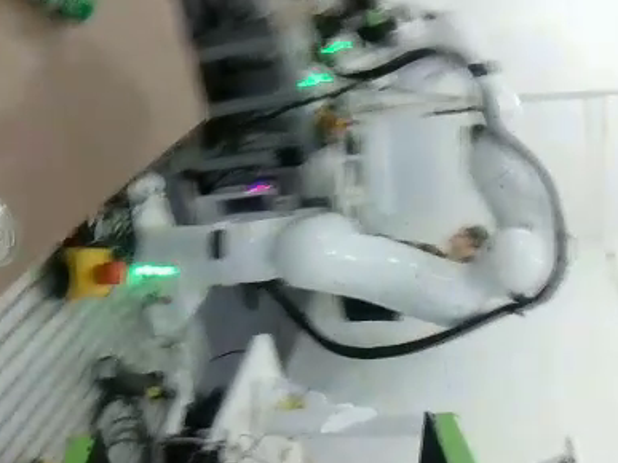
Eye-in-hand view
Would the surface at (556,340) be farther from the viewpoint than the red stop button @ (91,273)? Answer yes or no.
Yes
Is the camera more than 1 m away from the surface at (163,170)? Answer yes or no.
Yes
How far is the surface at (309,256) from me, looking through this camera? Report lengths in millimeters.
The depth is 932 mm.
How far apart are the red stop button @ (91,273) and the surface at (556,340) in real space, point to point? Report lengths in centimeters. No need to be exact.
Around 348 cm.
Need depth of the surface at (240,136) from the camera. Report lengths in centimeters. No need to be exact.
297 cm, roughly.
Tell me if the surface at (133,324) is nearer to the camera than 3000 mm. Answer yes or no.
Yes
